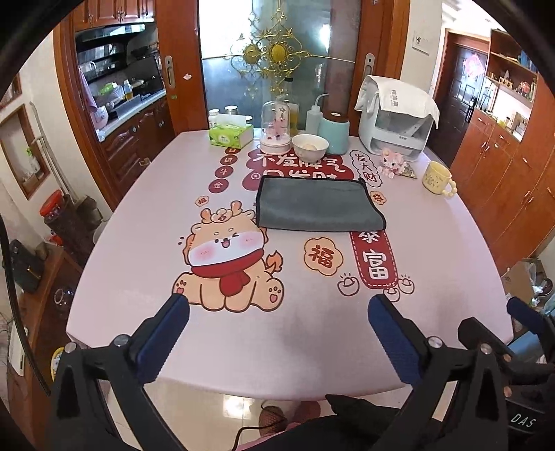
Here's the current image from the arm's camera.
Question: If you measured straight from pixel <210, 101> to pixel <381, 166> with a ruler, what would you get (m)?
Answer: 0.721 m

Question: Estimate how far from the lens pixel <358, 105> is. I need it in m.
Answer: 0.685 m

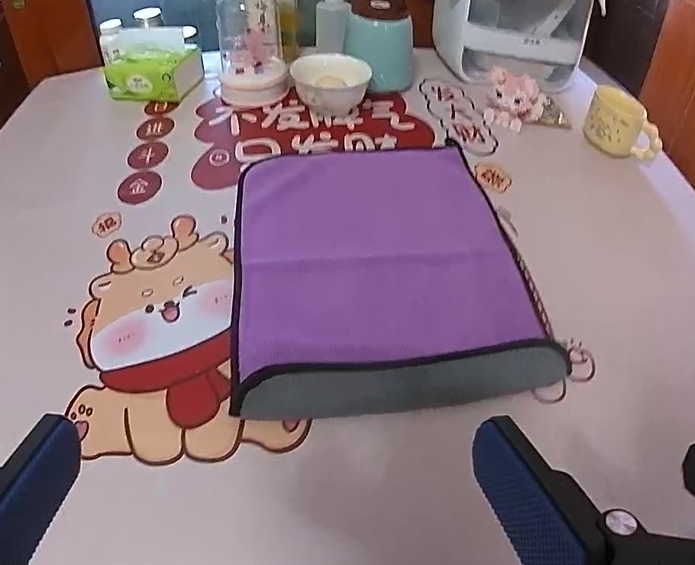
Question: If you measured straight from pixel <72, 289> to pixel <396, 42> with a ruler, what would you get (m)?
Answer: 0.546 m

Question: Estimate how far from the lens pixel <416, 183> is. I need it in m.
Answer: 0.545 m

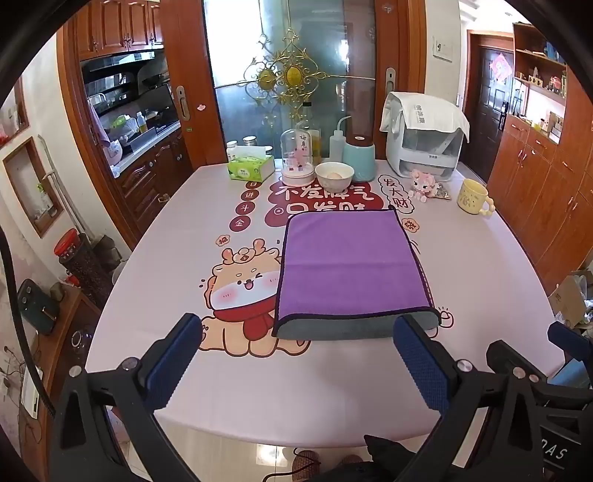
Question: If you measured straight from pixel <191, 286> to pixel <366, 261> with a ruler, what would you get (m)?
Answer: 0.371 m

Question: Estimate how far from the lens pixel <148, 290> is. I need it in m.
Answer: 0.436 m

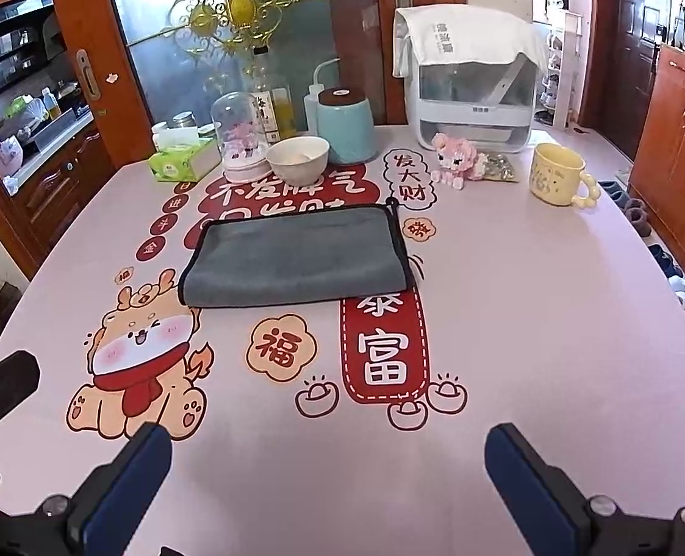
Question: If you measured straight from pixel <372, 94> to pixel <87, 324> with a ruler, what would you get (m)?
Answer: 0.759 m

Question: Estimate how far from the lens pixel <372, 94> is. I need it in m.
Answer: 0.809 m

